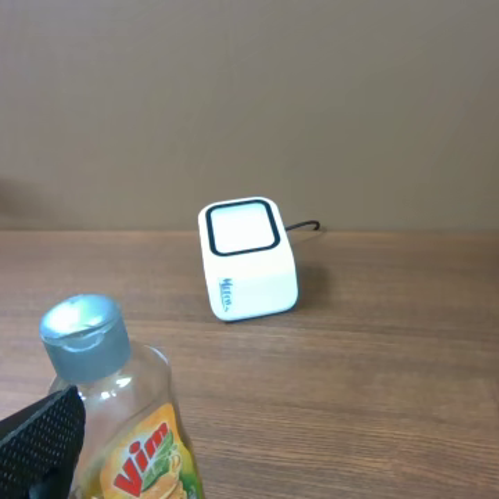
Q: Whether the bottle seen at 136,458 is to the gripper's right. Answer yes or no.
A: No.
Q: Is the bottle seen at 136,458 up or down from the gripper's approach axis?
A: Down.
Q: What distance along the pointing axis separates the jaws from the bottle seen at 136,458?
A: 2.5 in.
